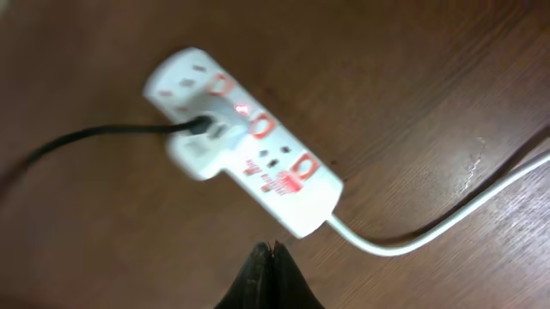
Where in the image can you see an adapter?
(202, 141)
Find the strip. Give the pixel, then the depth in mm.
(257, 167), 262 millimetres
